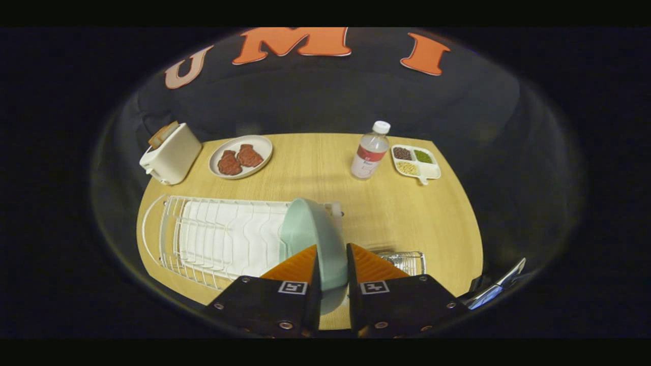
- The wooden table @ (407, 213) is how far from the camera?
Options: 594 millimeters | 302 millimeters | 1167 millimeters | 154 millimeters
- 302 millimeters
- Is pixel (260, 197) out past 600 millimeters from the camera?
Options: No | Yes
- No
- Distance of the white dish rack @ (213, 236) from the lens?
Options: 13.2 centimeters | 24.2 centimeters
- 24.2 centimeters
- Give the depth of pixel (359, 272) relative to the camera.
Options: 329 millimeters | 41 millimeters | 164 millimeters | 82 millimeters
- 82 millimeters
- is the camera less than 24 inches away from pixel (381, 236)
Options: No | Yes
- Yes
